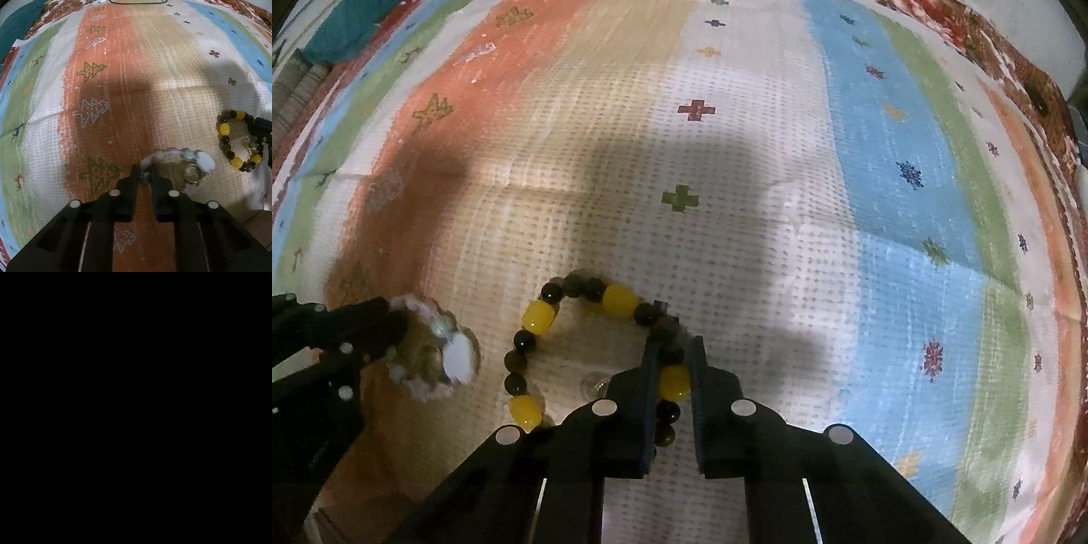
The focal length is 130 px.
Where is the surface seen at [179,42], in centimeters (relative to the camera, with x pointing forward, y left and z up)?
(15.6, -6.7, 15.0)

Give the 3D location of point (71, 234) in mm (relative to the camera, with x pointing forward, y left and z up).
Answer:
(44, 33, -48)

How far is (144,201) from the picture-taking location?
106 mm

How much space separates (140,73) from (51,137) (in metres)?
0.131

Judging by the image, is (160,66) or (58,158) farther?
(160,66)

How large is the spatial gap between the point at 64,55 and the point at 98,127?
0.168m

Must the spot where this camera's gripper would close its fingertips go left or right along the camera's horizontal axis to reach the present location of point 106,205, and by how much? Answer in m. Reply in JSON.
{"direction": "left", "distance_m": 0.025}

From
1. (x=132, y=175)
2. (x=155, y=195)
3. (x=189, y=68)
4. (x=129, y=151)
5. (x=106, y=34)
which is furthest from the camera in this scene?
(x=106, y=34)

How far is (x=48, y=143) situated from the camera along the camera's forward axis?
0.127 meters

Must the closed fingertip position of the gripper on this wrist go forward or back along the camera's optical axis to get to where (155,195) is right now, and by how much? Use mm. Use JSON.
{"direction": "back", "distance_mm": 53}

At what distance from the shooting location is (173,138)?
0.397ft

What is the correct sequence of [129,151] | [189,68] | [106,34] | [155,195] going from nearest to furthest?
1. [155,195]
2. [129,151]
3. [189,68]
4. [106,34]

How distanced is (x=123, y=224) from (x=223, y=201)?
0.106 metres

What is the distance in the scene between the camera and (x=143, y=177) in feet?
0.365

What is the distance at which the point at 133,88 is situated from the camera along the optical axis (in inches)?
5.42

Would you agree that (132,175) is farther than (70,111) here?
No

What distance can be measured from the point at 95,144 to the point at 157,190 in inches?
2.93

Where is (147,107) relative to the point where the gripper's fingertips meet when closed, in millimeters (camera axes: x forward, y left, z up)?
(2, -4, 66)

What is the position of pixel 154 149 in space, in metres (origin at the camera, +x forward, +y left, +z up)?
(0.119, -0.018, -0.013)

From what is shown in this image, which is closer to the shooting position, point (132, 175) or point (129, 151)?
point (132, 175)

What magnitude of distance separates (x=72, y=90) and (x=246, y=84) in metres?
0.246

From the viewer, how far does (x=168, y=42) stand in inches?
6.15

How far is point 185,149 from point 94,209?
95 mm

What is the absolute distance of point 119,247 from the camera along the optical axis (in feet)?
0.296

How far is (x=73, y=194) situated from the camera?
110 millimetres

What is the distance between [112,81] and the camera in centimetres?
14.2

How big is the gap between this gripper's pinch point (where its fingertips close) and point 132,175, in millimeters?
32
